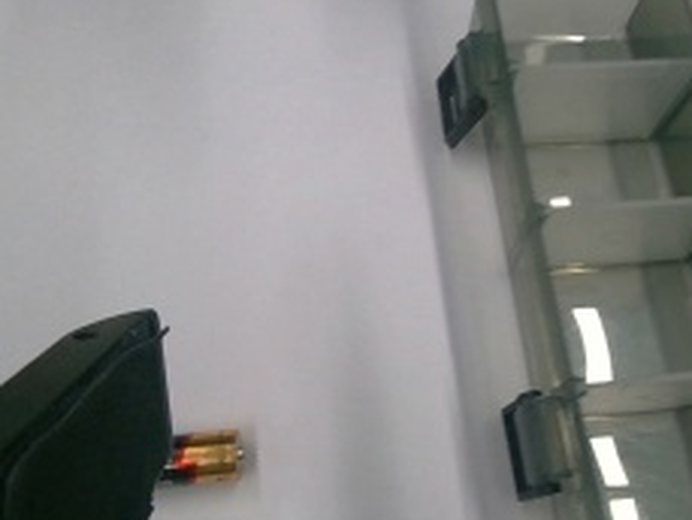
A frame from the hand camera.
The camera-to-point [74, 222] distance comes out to 22.2 centimetres.
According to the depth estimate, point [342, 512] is 18.4 centimetres from the camera.
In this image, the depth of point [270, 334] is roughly 20.6 centimetres.
